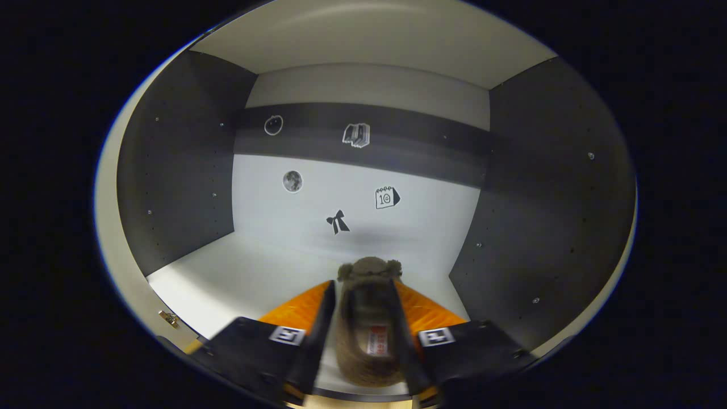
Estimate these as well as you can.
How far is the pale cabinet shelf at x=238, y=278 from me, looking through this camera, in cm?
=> Approximately 23.0 cm.
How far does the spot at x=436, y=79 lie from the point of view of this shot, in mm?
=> Approximately 235 mm.
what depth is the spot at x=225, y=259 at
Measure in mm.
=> Approximately 263 mm.
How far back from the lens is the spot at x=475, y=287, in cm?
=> Approximately 22.4 cm.
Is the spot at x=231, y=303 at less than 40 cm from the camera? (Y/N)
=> Y.
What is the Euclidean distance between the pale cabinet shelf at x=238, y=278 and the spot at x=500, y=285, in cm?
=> Approximately 39.9 cm.
